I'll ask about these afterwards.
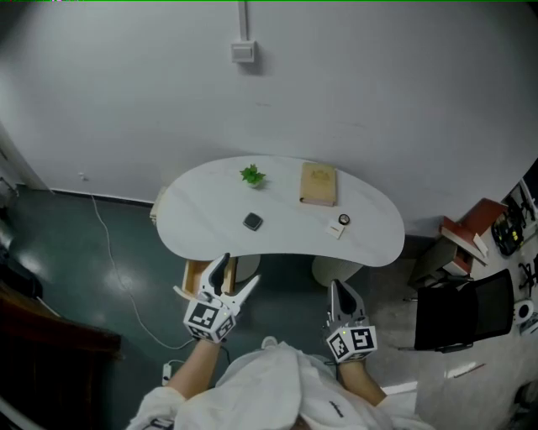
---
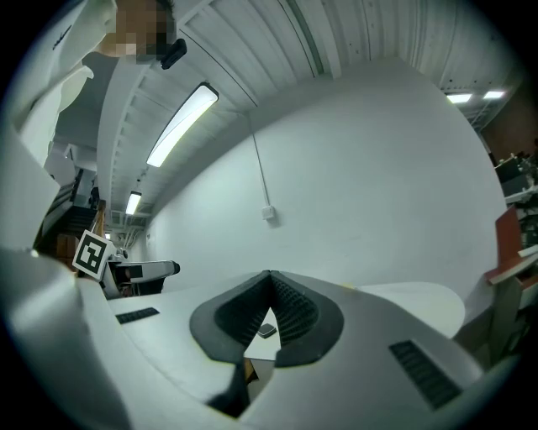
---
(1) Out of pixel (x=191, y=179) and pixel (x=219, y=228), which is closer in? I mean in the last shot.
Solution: Pixel (x=219, y=228).
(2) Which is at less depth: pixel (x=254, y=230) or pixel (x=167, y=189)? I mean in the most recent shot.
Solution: Pixel (x=254, y=230).
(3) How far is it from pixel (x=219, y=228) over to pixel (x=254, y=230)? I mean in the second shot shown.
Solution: ~449mm.
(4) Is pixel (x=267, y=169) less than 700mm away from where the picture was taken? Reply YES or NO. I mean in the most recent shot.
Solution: NO.
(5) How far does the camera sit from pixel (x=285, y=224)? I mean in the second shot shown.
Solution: ~892mm.
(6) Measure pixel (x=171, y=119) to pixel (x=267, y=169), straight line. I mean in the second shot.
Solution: ~1009mm.
